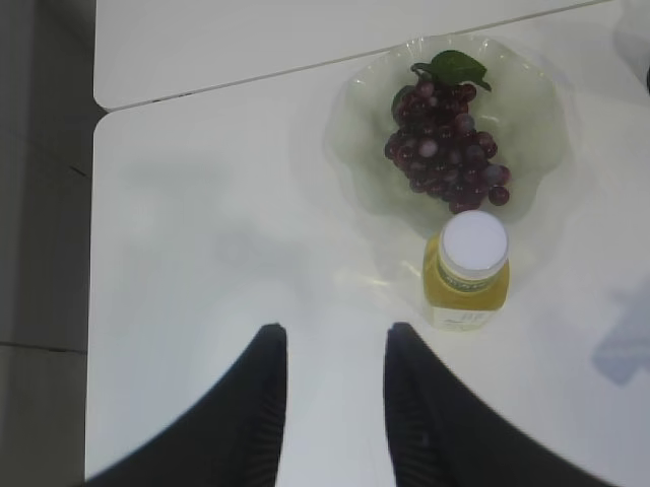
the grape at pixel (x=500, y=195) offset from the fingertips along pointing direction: 34.8 centimetres
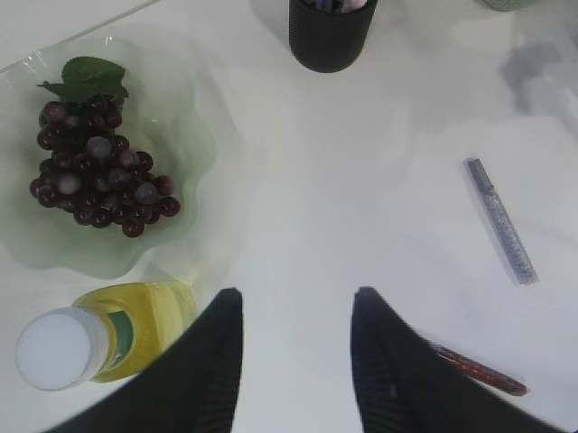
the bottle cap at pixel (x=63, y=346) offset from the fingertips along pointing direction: 8.0 centimetres
